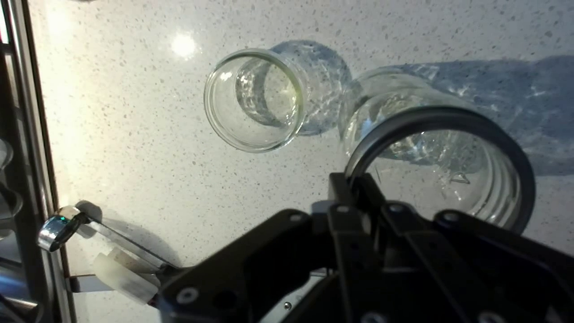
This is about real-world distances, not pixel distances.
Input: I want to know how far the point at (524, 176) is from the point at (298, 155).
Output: 21.0 cm
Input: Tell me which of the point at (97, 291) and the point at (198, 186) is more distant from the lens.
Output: the point at (97, 291)
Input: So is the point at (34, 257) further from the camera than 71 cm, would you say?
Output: no
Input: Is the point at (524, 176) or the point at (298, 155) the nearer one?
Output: the point at (524, 176)
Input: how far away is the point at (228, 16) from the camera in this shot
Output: 30.2 cm
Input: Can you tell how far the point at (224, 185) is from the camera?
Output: 37.3 cm
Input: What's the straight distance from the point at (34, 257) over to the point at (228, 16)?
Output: 37.0 cm
